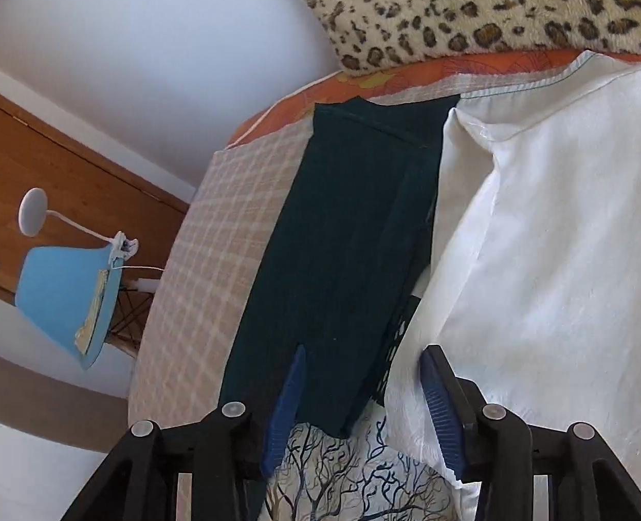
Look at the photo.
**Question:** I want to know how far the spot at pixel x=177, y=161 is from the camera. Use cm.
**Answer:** Approx. 133.5 cm

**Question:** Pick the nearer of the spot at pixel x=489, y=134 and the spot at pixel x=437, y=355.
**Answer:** The spot at pixel x=437, y=355

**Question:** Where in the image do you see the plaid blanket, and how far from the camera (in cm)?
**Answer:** x=187, y=271, 41.6 cm

